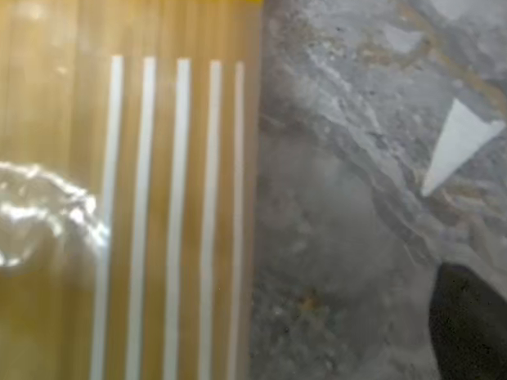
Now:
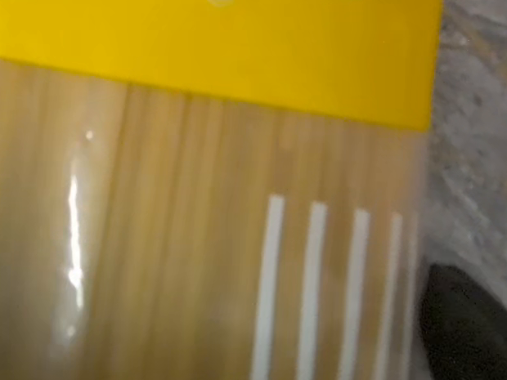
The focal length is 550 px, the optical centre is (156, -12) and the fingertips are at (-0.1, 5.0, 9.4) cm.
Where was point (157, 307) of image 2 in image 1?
[42, 156]
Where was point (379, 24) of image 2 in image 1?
out of view
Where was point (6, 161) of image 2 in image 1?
out of view
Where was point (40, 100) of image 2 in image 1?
out of view
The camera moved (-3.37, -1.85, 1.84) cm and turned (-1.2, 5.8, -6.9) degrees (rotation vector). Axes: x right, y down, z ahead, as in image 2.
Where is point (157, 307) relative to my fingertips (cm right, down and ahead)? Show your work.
In image 1: (42, 156)
Lens distortion: small
Without the rotation = (42, 156) rotated by (1.2, -5.8, 6.9) degrees = (-36, 129)
Disparity in x = -36 - 157 = -193 px
Pixels from centre = -36 - 156 = -192 px
Depth = (focal length · move right - pixels from centre · move ahead) / disparity = (550 · (-3.37) - (-192) · 1.84) / (-193) = (-1853.5 - (-353.28)) / (-193) = -1500.22 / (-193) = 7.8 cm
Right of the camera ≈ 0.0 cm
Down from the camera ≈ 4.2 cm
Offset = (right, down, depth) - fingertips = (0.0, 4.2, 7.8) - (-0.1, 5.0, 9.4) = (0.1, -0.8, -1.6) cm
Is that point where the fingertips would close? maybe
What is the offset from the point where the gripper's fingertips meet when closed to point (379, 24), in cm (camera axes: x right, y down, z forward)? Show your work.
In image 1: out of view, so can't triangulate
Depth ≈ 7.5 cm
Right of the camera = (x - centre x) · depth / focal length = (379 - 156) · 7.5 / 550 = 3.0 cm
Down from the camera = (y - centre y) · depth / focal length = (24 - (-12)) · 7.5 / 550 = 0.5 cm
Offset = (right, down, depth) - fingertips = (3.0, 0.5, 7.5) - (-0.1, 5.0, 9.4) = (3.1, -4.5, -1.9) cm
Is that point where the fingertips would close? no
